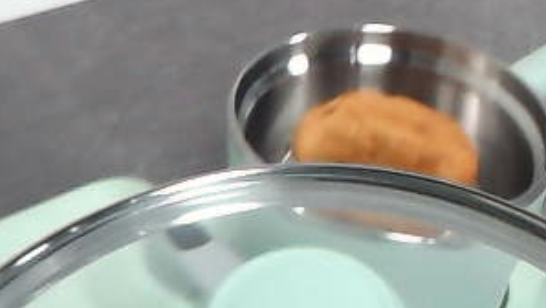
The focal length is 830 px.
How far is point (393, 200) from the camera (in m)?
0.194
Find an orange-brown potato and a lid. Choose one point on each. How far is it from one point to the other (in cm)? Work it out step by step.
Orange-brown potato: at (372, 129), depth ≈ 39.7 cm
Lid: at (292, 275), depth ≈ 11.4 cm
Offset in the image plane ≈ 4.4 cm
Depth offset = 39.7 − 11.4 = 28.3 cm
Distance = √(offset in the image plane² + depth offset²) = √(4.4² + 28.3²) = 28.6 cm
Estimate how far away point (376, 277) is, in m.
0.114
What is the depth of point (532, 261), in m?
0.177
